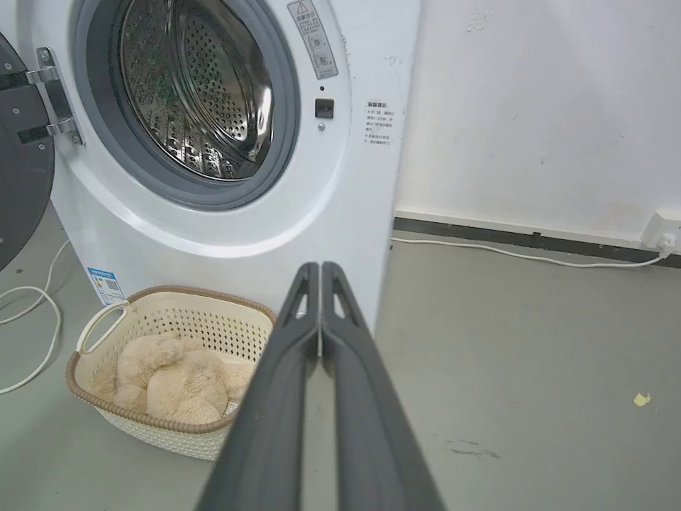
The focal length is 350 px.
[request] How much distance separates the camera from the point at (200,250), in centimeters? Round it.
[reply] 58 centimeters
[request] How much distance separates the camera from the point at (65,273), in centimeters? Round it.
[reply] 88 centimeters
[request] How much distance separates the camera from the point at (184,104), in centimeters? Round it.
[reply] 68 centimeters
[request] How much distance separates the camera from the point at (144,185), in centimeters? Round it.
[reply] 54 centimeters
